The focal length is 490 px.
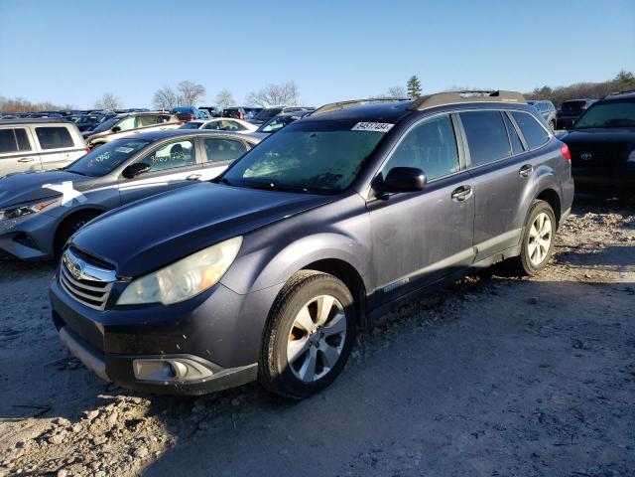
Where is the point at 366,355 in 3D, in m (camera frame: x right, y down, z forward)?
(0.36, 0.85, 3.61)

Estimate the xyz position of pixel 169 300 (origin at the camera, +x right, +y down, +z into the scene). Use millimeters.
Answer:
(-768, 321, 2559)

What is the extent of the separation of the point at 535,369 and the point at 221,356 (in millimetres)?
2103

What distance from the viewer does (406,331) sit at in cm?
397

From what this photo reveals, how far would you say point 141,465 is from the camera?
255cm

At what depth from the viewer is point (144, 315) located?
100 inches

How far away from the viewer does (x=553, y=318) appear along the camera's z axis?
4090mm

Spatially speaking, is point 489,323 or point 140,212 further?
point 489,323

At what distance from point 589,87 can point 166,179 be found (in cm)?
7013

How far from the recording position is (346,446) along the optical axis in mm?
2619

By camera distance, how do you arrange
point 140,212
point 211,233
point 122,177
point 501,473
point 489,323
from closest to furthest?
1. point 501,473
2. point 211,233
3. point 140,212
4. point 489,323
5. point 122,177

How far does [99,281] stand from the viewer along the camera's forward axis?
2.75 m

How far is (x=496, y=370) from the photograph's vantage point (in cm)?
331

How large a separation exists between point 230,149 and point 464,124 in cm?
415

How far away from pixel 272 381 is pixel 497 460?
48.8 inches

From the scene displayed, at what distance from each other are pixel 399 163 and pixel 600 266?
10.2 feet

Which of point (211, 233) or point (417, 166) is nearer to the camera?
point (211, 233)

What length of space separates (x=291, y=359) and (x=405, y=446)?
2.57ft

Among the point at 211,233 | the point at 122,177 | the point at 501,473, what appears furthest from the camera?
the point at 122,177

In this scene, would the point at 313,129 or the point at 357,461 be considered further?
the point at 313,129

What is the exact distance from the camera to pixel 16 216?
5715mm

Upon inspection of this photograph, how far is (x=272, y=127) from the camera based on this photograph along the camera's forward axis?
54.0 feet

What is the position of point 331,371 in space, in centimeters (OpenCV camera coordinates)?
(9, 84, 313)
